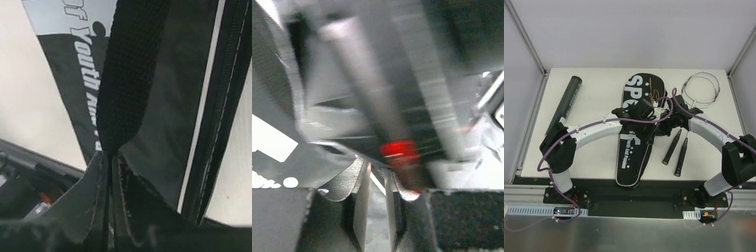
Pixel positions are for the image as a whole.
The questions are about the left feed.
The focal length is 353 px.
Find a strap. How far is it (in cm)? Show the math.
Position in the image: (135, 12)
Endpoints: (114, 18), (163, 29)
Apparent size = √((163 - 114)² + (29 - 18)²) = 50 px
Actual size ≈ 1.6 cm
Depth = focal length · actual size / apparent size = 353 · 1.6 / 50 = 11.3 cm
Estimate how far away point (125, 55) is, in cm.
12.1
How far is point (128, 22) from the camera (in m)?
0.117
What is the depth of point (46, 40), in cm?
28.1
